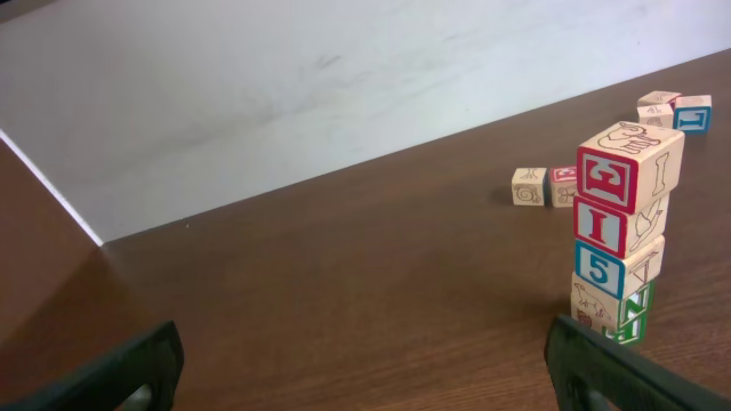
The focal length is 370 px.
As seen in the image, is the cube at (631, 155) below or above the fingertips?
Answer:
In the image, the cube at (631, 155) is above the fingertips.
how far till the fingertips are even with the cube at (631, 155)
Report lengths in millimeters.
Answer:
Around 82 millimeters to go.
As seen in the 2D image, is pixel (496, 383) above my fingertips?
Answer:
No.
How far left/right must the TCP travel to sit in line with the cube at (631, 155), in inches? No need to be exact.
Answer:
From here, 5 inches right.
